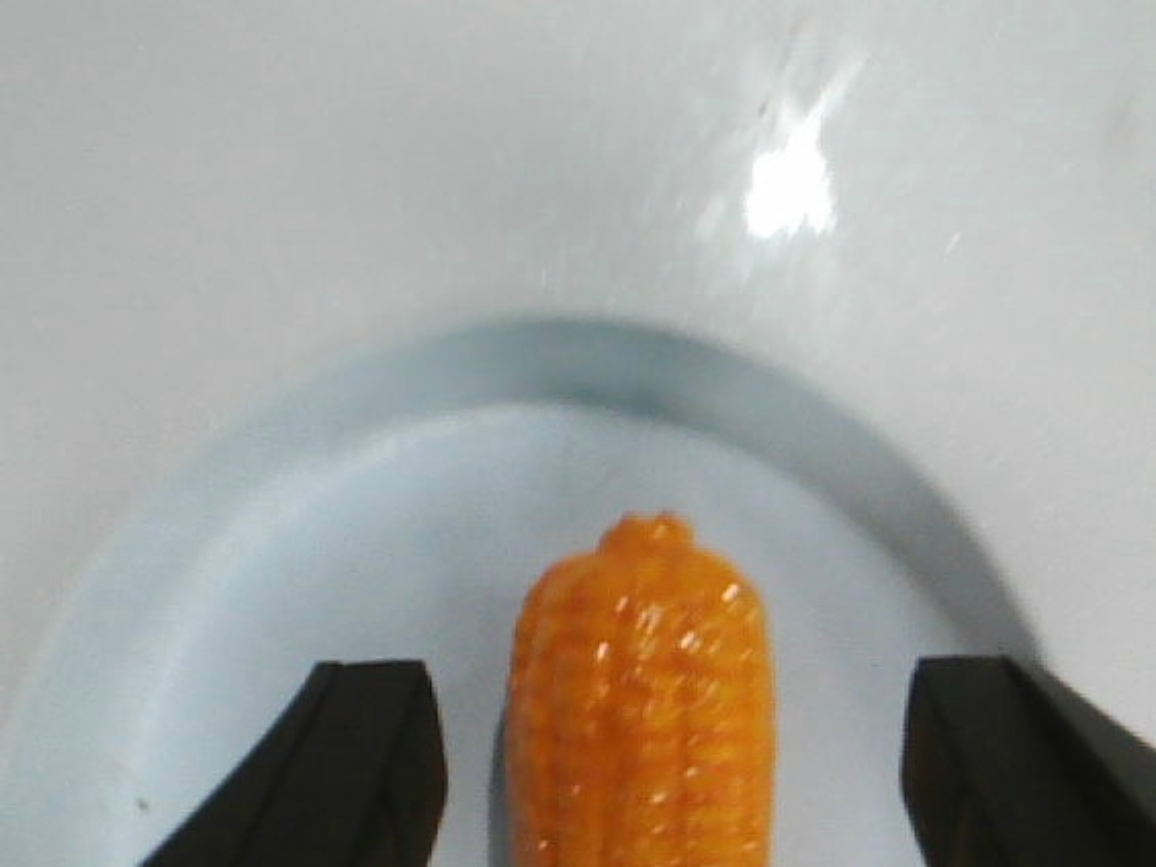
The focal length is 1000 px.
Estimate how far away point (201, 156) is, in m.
0.204
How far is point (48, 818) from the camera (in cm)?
17.4
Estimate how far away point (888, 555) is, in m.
0.192
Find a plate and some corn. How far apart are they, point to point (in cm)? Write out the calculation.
Plate: pixel (379, 516), depth ≈ 19.0 cm
Corn: pixel (639, 724), depth ≈ 14.2 cm
Difference in the image plane ≈ 5.6 cm
Depth difference = 19.0 − 14.2 = 4.8 cm
Total distance = √(difference in the image plane² + depth difference²) = √(5.6² + 4.8²) = 7.4 cm
